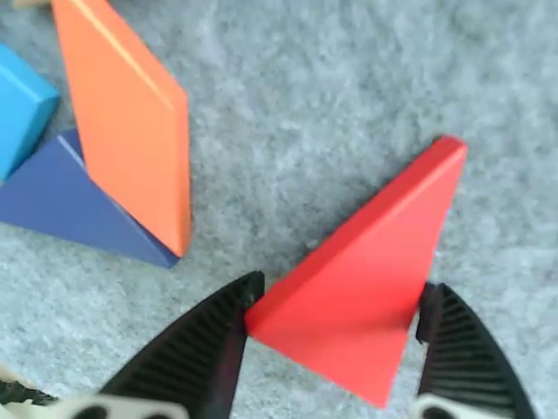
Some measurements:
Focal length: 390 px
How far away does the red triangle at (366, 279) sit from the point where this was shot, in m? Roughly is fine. Roughly 0.10 meters from the viewpoint.
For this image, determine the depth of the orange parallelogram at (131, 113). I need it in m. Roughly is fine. Somewhere near 0.09 meters.
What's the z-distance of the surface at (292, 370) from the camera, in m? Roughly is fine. Approximately 0.14 meters.
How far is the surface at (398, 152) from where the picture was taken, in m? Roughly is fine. Its depth is about 0.10 meters.
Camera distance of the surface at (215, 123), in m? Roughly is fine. 0.10 meters.
